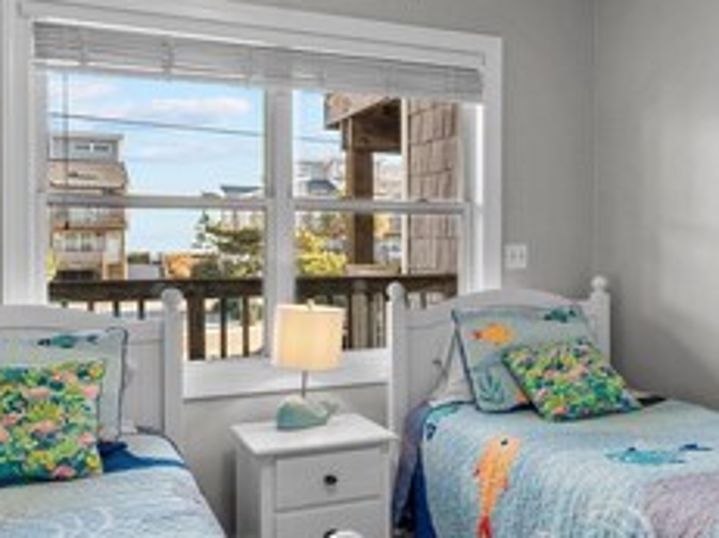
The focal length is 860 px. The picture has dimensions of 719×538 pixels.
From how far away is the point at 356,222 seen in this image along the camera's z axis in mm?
3680

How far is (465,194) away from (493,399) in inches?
40.8

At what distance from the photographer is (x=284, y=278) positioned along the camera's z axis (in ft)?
11.4

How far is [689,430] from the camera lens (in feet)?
9.00

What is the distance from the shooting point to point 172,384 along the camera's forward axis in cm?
303

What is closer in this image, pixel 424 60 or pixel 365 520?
pixel 365 520

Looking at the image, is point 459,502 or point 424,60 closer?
point 459,502

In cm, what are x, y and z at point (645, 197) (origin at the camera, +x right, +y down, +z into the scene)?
(123, -31, 354)

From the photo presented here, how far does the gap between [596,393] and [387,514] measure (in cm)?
85

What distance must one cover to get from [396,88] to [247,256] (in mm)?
913

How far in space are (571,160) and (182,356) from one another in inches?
76.0

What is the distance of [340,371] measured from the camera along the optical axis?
11.6 feet

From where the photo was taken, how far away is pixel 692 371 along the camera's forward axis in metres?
3.32

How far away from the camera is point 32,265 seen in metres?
3.09

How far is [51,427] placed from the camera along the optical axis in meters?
2.46

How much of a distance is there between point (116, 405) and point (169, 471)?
39 centimetres

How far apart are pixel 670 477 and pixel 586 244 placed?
5.80ft

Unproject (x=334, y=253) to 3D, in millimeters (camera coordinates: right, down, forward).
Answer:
(-86, -68, 3654)

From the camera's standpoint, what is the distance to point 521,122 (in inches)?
148

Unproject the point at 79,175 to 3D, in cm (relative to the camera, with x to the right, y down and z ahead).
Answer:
(-99, -34, 326)
